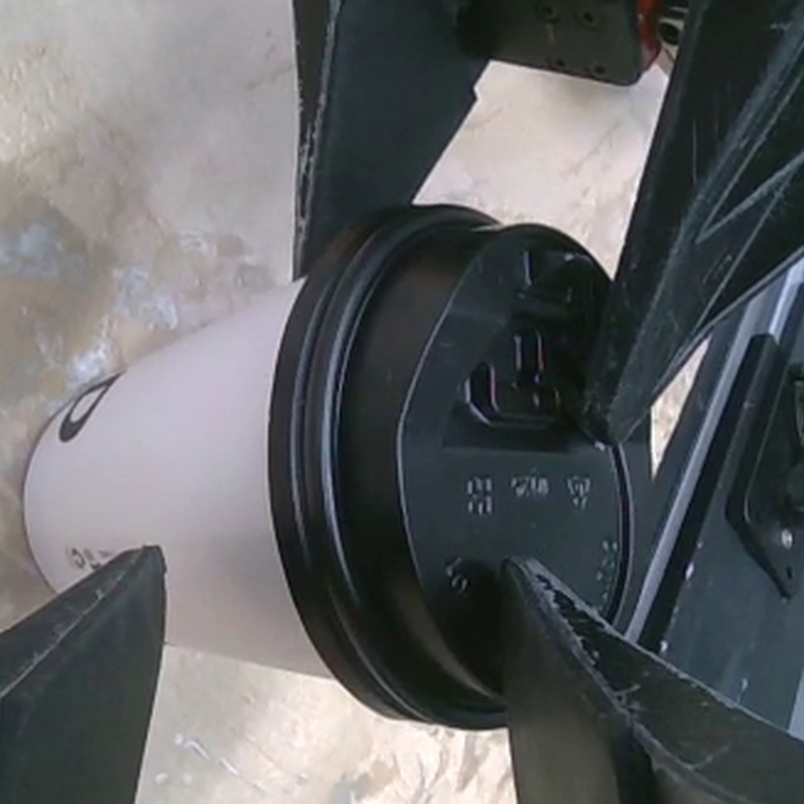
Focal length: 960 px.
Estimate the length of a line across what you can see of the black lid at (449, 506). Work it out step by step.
Actual size ≈ 8.4 cm
Opposite edges: (449, 207), (449, 724)
Size in pixels = 724 - 207 = 517 px
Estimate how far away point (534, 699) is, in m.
0.114
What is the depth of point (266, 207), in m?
0.285
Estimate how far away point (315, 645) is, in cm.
14.3
